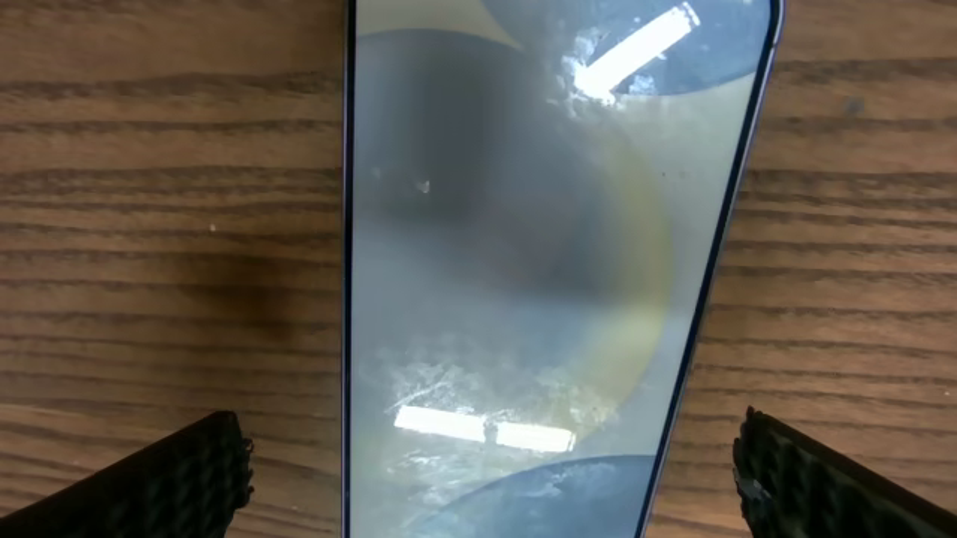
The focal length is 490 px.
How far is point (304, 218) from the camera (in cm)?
10.4
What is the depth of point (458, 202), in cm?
9.9
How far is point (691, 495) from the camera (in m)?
0.128
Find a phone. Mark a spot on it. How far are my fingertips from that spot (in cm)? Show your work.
Where the fingertips would meet: pixel (474, 441), depth ≈ 9.5 cm
Phone: pixel (554, 117), depth ≈ 9.3 cm
Forward = object depth − fingertip depth = 9.3 − 9.5 = -0.2 cm
Right of the fingertips ≈ 1.5 cm
Down from the fingertips ≈ -6.3 cm
Distance = √(forward² + right² + down²) = √((-0.2)² + 1.5² + (-6.3)²) = 6.5 cm
